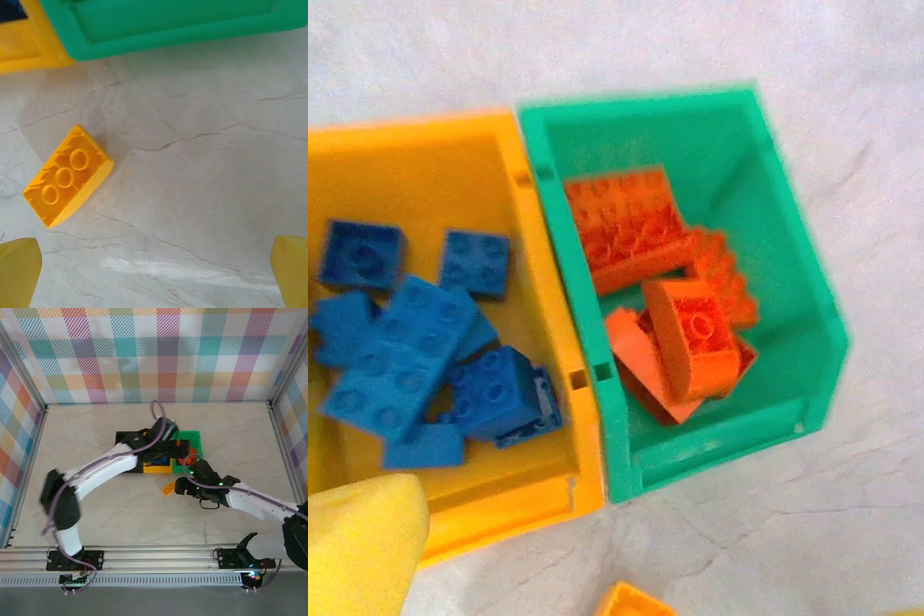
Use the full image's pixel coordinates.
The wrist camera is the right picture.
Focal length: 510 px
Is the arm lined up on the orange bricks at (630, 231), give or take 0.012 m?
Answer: Nope
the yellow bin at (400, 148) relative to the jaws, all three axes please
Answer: Left by 0.113 m; up by 0.042 m; forward by 0.145 m
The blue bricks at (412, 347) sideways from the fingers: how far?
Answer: Left by 0.108 m
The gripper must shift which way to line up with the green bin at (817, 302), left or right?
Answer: Right
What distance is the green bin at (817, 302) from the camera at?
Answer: 0.239 m
